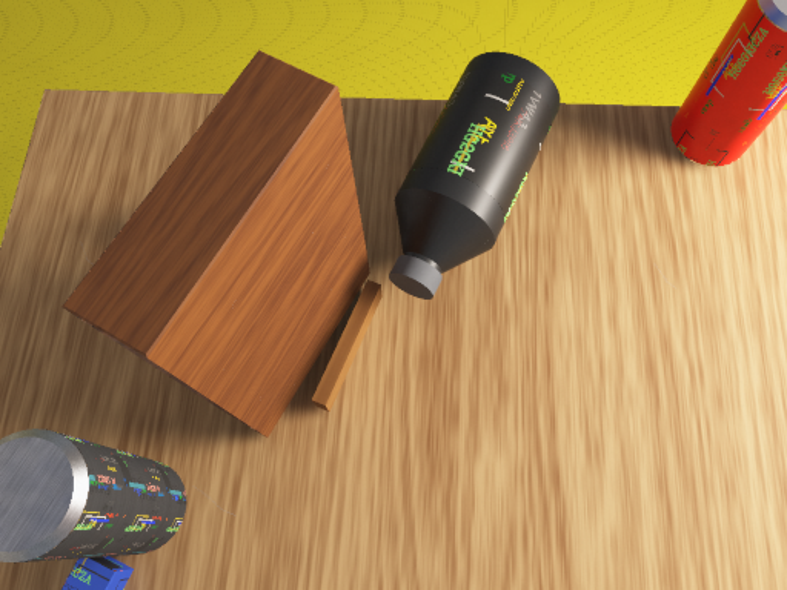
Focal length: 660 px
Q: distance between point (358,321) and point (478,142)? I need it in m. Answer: approximately 0.13 meters
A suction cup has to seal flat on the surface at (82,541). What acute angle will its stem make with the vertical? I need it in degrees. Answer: approximately 90°
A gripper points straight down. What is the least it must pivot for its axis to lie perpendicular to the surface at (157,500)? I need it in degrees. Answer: approximately 90°
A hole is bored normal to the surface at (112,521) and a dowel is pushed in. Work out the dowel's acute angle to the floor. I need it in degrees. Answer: approximately 0°
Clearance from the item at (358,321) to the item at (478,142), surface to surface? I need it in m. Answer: approximately 0.01 meters
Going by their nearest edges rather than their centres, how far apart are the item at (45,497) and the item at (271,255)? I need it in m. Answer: approximately 0.04 meters
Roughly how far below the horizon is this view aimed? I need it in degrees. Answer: approximately 70°
